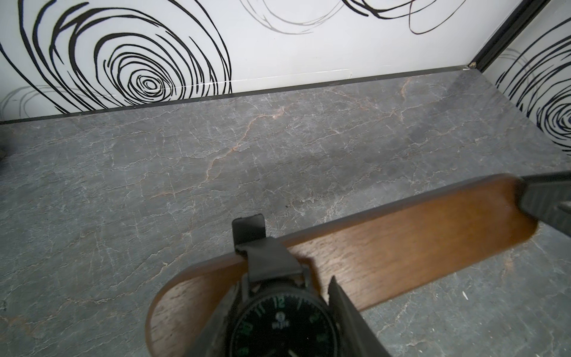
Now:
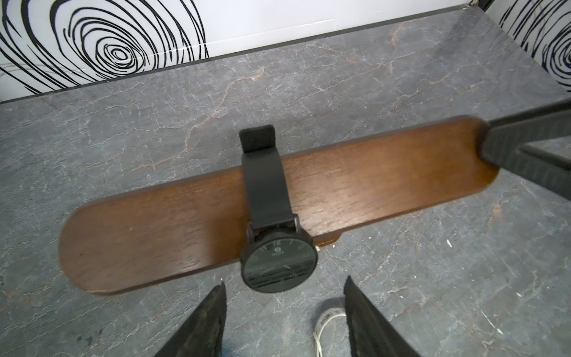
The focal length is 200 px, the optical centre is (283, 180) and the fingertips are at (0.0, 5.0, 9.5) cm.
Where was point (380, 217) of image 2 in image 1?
[410, 287]
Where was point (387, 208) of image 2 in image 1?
[420, 276]
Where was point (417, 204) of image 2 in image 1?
[453, 268]
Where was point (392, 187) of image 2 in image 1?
[430, 251]
